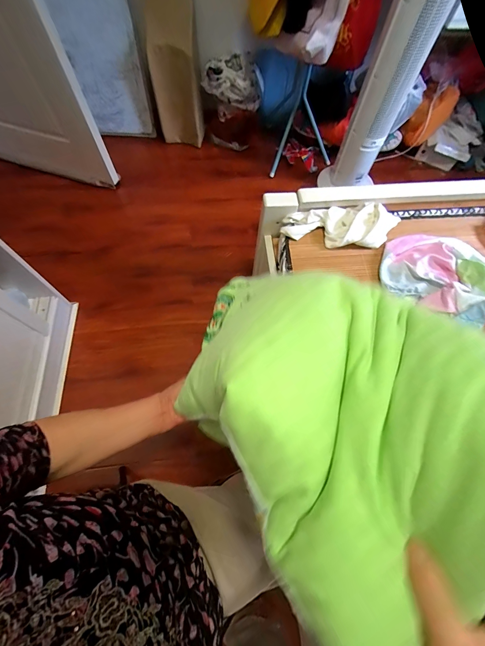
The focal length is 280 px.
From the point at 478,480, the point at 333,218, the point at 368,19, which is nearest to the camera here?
the point at 478,480

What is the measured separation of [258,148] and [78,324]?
47.17 inches

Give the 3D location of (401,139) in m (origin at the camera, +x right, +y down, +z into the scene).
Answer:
(0.754, -0.873, 1.346)

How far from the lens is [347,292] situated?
12.88 inches

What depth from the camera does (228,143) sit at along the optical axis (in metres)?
1.45

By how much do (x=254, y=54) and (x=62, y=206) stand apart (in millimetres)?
1053

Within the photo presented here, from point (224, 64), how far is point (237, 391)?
4.982 ft

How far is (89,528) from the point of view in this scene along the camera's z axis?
0.27 metres

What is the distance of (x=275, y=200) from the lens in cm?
79.4

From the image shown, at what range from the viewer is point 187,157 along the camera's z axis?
4.654 ft

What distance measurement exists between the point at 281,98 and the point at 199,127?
42.7 cm

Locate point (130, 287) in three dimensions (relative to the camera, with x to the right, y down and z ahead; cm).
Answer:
(-46.6, -14.6, 117.7)

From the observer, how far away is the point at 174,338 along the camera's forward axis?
1133 mm

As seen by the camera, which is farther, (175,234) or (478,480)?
(175,234)

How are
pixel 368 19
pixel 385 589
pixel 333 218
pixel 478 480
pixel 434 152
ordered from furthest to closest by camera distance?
pixel 434 152
pixel 368 19
pixel 333 218
pixel 385 589
pixel 478 480

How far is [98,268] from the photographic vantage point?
1.21 m

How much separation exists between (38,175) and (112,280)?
2.097 ft

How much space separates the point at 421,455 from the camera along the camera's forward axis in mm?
219

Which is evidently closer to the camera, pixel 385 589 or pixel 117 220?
pixel 385 589

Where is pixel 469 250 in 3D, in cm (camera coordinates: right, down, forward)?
(61.4, -19.7, 77.0)

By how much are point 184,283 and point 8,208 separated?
90.0 cm

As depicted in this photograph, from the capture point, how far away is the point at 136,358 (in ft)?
3.59
